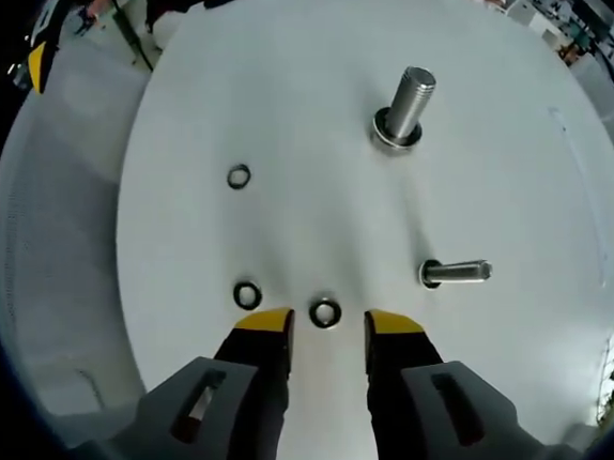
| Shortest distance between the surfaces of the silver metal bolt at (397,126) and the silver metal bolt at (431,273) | 2.8 in |
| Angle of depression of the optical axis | 78° |
